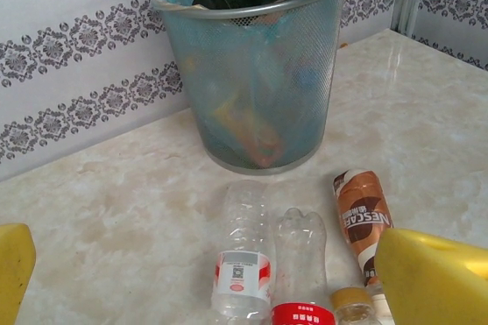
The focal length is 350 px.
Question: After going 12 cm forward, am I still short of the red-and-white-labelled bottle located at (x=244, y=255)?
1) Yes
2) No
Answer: 1)

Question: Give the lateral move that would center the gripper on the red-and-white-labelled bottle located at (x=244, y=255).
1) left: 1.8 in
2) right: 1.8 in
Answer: 2)

